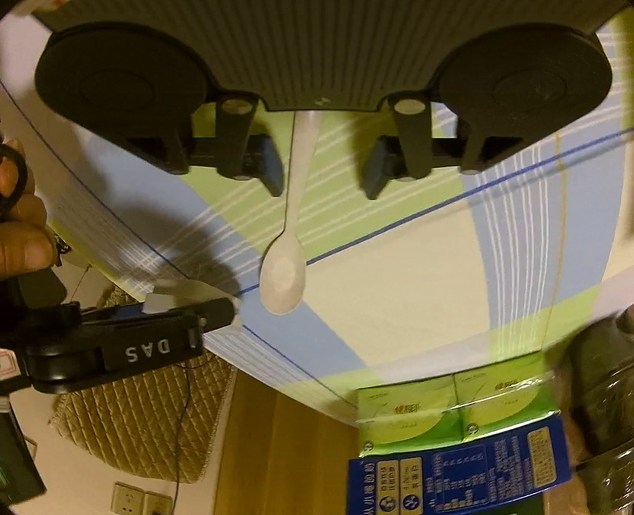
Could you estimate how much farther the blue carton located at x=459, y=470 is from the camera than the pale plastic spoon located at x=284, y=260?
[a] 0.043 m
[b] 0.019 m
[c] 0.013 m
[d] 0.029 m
a
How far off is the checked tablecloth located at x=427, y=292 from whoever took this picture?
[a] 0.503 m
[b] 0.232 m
b
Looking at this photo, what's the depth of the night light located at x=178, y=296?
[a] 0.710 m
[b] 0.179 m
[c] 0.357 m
b
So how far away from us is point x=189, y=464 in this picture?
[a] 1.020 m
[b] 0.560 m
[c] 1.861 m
b
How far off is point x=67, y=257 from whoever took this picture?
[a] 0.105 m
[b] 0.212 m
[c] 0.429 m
c
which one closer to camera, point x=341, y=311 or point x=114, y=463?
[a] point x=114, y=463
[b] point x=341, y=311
b
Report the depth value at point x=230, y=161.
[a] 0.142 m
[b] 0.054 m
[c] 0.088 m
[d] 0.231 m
c
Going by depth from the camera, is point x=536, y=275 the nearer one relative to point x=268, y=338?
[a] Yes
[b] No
a
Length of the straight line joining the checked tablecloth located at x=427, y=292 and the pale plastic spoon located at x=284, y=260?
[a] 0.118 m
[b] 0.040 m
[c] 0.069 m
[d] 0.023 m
a
